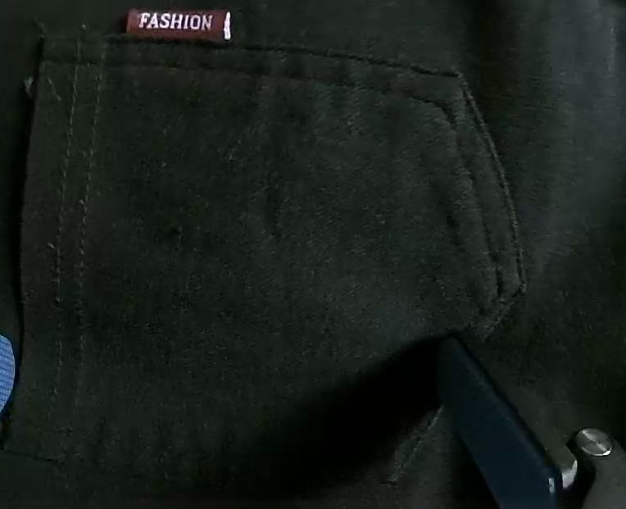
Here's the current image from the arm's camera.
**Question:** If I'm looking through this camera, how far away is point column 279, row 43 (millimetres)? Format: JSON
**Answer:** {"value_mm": 92}

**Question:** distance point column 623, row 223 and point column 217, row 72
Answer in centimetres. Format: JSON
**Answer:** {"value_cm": 9.6}

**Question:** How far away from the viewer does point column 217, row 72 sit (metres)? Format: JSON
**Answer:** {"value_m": 0.092}

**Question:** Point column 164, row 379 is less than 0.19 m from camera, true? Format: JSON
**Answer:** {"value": true}

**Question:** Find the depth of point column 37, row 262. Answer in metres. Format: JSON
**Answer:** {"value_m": 0.095}

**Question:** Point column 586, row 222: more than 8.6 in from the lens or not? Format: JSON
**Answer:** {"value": false}

